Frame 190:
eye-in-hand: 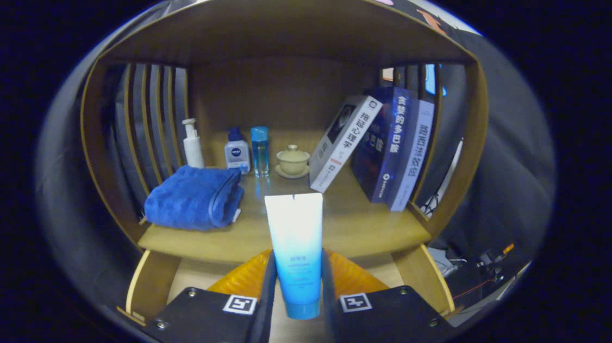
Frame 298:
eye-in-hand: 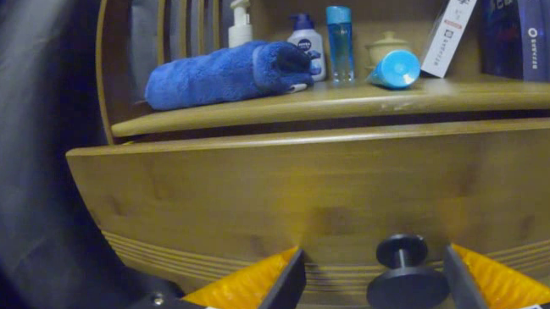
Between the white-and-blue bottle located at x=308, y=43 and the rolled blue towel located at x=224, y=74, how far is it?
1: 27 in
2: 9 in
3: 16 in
2
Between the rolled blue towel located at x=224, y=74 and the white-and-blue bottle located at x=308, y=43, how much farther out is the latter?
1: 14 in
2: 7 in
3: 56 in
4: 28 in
2
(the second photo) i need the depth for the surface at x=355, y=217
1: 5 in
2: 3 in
1
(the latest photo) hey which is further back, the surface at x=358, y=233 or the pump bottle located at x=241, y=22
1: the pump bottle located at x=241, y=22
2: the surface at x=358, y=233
1
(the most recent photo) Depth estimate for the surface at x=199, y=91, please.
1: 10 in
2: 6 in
1
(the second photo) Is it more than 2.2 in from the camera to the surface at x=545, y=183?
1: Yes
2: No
1
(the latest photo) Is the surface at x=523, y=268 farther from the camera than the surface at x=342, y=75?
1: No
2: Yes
1
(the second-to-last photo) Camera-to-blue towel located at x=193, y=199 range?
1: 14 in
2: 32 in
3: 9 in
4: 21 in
3
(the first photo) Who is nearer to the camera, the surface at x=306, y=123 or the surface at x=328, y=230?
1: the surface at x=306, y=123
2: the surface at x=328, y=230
2
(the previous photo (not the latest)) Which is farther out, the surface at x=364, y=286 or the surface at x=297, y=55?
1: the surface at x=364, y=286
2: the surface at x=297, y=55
2
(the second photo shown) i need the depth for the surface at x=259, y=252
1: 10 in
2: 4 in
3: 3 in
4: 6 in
4
